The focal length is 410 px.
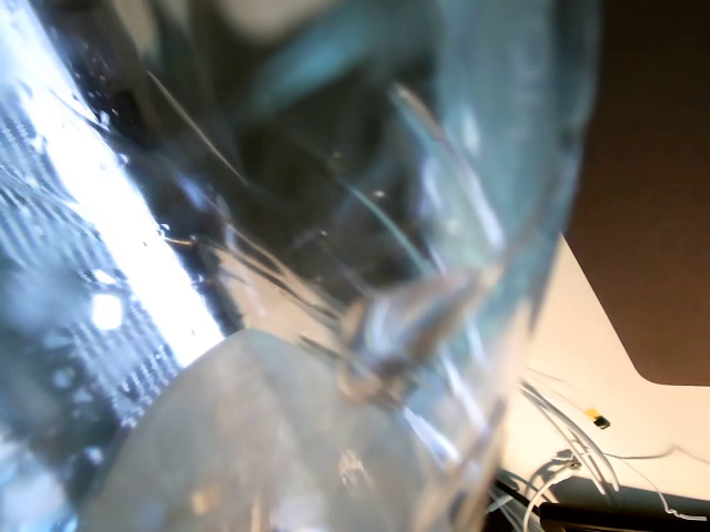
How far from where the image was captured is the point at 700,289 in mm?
182

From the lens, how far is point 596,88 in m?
0.171

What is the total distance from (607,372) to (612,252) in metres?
0.075

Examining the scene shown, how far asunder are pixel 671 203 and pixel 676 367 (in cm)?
8.6

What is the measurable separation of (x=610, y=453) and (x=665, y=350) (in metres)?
0.095

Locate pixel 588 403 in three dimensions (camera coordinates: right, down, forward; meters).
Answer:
(0.152, 0.069, 0.259)

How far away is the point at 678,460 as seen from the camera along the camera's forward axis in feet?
0.756

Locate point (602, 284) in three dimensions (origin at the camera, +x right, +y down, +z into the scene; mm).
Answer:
(135, -4, 217)

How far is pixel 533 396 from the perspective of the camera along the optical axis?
0.289m

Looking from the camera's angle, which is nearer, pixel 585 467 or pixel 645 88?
pixel 645 88

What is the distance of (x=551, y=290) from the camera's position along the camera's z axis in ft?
0.750

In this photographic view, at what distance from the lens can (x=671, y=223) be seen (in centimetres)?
17.6

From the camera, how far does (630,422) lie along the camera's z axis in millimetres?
241

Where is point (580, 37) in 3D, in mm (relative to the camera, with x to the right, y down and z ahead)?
(94, -100, 165)

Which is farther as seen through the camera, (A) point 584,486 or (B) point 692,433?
(A) point 584,486

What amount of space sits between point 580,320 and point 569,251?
0.137 ft

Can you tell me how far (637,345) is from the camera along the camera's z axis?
216 millimetres

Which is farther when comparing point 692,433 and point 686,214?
point 692,433

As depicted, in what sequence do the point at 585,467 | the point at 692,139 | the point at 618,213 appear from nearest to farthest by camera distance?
the point at 692,139 < the point at 618,213 < the point at 585,467

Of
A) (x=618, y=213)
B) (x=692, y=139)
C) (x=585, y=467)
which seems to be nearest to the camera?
(x=692, y=139)

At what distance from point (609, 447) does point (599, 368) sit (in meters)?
0.063

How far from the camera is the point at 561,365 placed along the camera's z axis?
25.8 cm

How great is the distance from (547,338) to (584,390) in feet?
0.131
